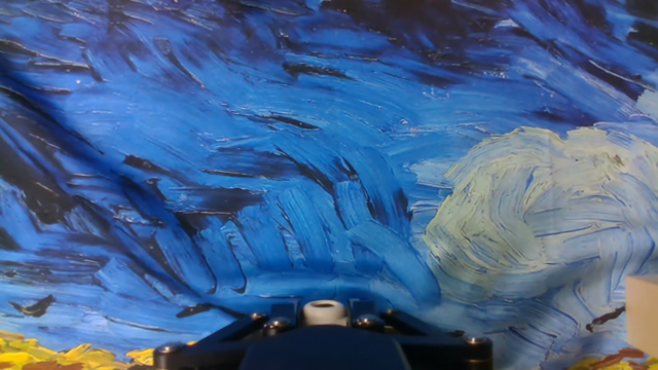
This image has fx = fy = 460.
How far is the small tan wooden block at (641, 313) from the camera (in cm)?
39.7
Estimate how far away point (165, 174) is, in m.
0.41
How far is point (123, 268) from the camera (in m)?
0.41
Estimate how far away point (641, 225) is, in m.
0.42
